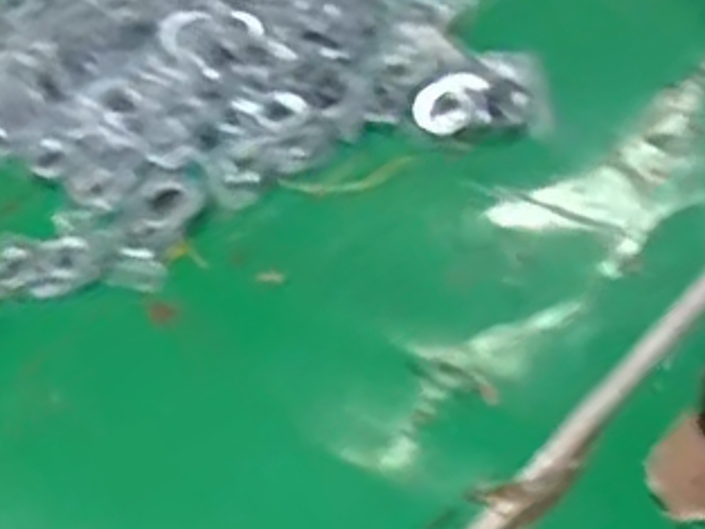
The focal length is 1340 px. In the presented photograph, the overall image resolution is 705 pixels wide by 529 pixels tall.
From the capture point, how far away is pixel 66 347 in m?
0.65

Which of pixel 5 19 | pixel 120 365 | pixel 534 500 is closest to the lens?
pixel 534 500

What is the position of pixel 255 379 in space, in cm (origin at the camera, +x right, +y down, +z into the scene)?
(-4.5, 5.4, 62.6)

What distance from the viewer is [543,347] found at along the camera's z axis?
607 millimetres

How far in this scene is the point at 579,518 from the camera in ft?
1.79

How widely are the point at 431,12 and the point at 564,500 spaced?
0.31m

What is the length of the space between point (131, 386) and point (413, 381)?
0.13m

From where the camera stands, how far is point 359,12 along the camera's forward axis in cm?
76.5

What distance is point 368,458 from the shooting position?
59.3 cm

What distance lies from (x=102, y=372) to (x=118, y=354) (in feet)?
0.04

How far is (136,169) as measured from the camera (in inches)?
28.32

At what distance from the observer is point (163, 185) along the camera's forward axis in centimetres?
70.7

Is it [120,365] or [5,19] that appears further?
[5,19]

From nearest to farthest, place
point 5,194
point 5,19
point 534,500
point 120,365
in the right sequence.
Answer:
1. point 534,500
2. point 120,365
3. point 5,194
4. point 5,19

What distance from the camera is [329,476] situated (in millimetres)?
588

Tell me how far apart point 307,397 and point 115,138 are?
0.658ft

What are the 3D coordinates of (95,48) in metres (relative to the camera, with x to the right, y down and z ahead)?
(-0.141, -0.119, 0.760)

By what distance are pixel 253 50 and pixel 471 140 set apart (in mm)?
135

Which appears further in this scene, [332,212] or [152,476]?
[332,212]

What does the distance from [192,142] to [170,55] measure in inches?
2.30

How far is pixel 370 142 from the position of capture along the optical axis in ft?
2.32

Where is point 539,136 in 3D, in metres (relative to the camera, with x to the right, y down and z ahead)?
(0.096, -0.066, 0.691)
